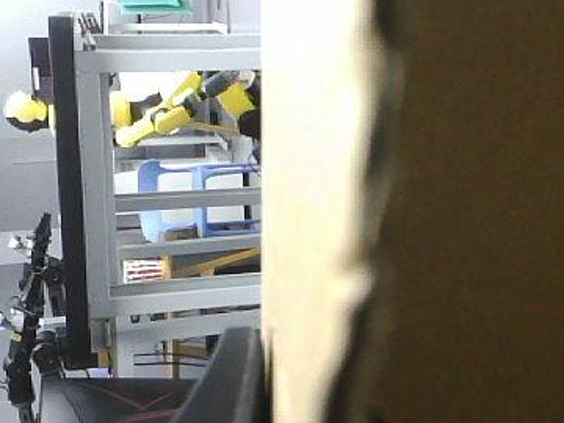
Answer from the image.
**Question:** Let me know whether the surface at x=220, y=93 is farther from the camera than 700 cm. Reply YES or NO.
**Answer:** NO.

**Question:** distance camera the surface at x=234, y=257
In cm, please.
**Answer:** 308.4 cm.

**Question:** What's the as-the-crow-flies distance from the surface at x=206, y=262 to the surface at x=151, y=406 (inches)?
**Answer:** 58.2 in.

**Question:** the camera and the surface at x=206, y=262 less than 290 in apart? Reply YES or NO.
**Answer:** YES.

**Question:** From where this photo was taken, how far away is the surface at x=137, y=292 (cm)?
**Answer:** 183.6 cm.

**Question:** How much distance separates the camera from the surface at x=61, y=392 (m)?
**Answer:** 1.601 m.

